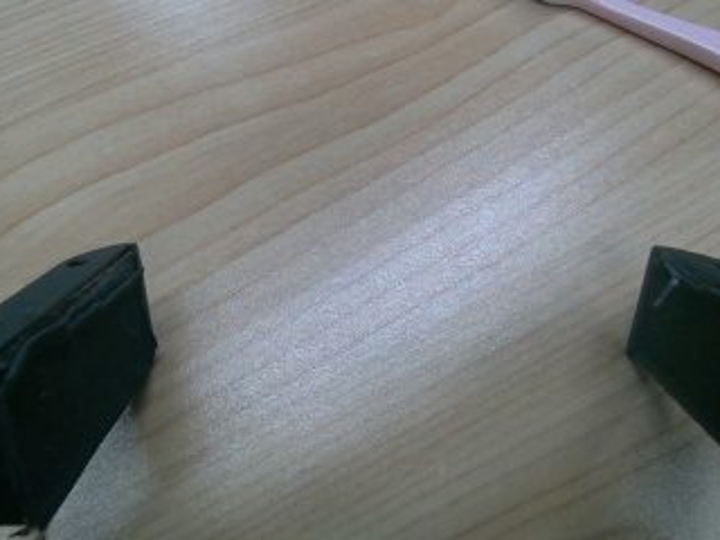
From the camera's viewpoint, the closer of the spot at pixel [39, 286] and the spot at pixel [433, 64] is the spot at pixel [39, 286].
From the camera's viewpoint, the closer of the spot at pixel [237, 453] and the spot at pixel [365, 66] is the spot at pixel [237, 453].
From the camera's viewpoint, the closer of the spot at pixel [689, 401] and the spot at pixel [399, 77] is the spot at pixel [689, 401].
